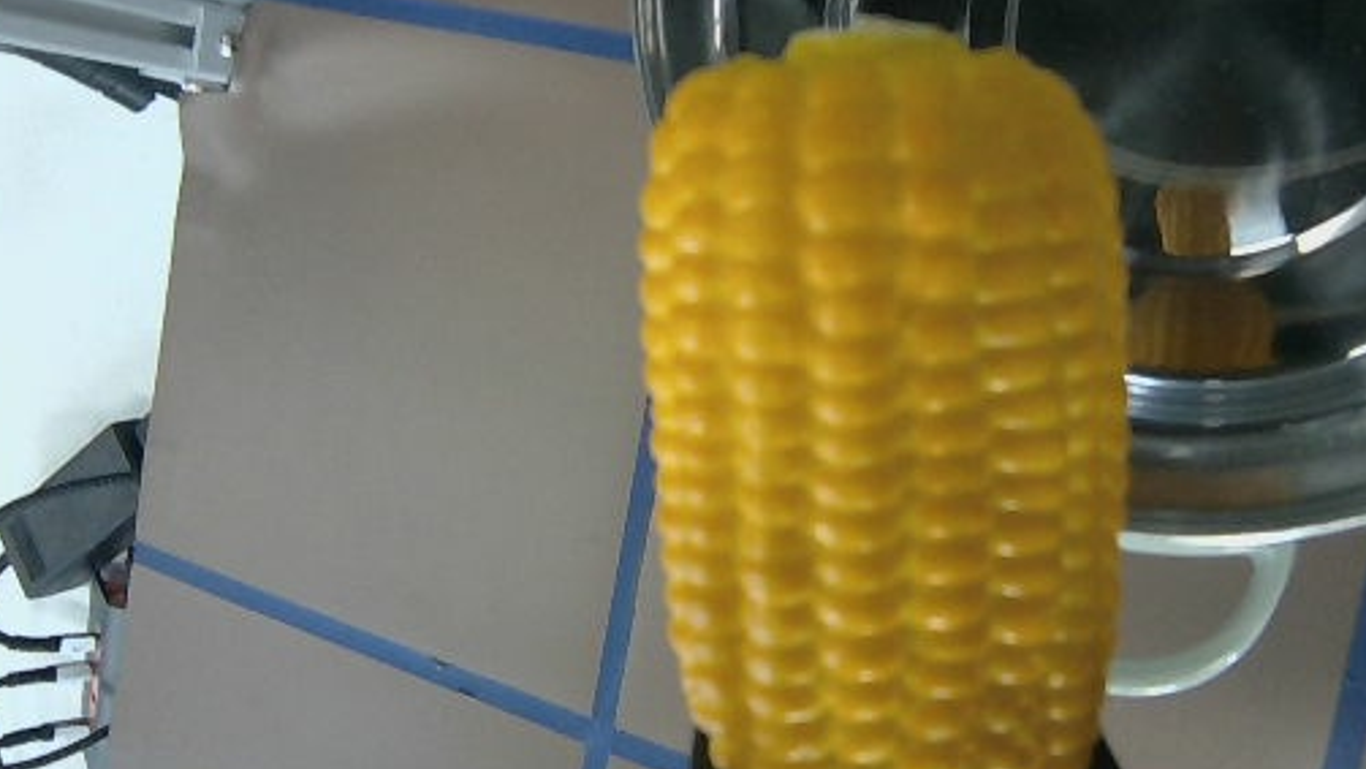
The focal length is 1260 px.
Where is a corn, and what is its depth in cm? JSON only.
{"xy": [883, 240], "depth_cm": 11.1}
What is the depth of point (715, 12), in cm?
29.8
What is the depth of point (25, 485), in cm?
66.8
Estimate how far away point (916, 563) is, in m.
0.12
